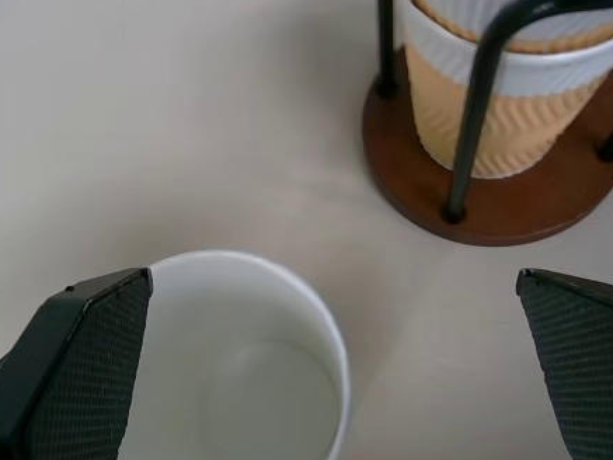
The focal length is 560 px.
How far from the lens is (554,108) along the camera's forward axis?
0.176m

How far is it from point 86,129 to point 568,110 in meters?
0.219

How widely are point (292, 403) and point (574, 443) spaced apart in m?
0.139

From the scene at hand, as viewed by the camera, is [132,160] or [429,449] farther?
[132,160]

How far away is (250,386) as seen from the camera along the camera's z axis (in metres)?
0.219

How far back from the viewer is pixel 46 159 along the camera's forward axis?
0.902 feet

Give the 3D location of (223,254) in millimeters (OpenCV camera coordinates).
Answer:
(-23, 7, 151)

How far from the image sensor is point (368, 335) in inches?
8.88

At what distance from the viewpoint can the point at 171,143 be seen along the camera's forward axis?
266 mm

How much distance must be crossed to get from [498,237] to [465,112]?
0.259 ft

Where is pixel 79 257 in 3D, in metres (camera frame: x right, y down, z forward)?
(-0.107, 0.013, 0.254)

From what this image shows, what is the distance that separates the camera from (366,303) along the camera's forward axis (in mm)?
230

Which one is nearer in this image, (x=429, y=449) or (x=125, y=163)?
(x=429, y=449)

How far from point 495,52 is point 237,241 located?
0.468 feet

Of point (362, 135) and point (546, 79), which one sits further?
point (362, 135)

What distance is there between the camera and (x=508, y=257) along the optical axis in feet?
0.753

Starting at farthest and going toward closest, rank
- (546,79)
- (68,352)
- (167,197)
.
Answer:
(167,197) → (546,79) → (68,352)

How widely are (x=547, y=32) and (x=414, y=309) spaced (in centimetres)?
12.1

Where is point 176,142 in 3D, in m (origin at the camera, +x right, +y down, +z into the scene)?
(-0.063, -0.043, 0.266)

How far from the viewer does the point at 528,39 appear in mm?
143

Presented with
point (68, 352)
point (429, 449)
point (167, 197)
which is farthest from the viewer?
point (167, 197)

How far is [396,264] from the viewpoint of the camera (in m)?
0.235

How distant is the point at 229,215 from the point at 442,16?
0.133 metres
